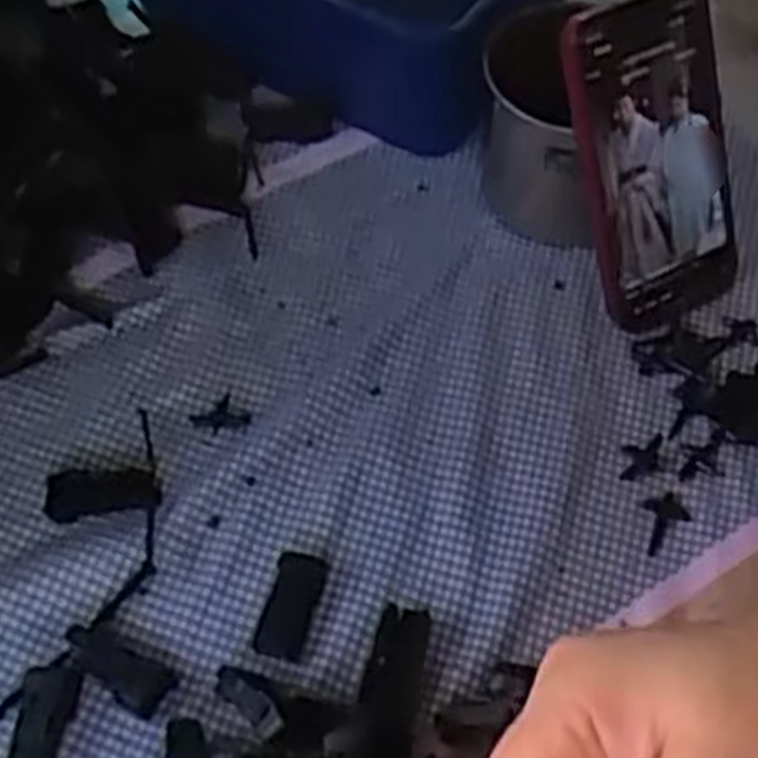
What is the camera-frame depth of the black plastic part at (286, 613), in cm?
51.1
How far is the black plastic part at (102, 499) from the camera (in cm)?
53.8
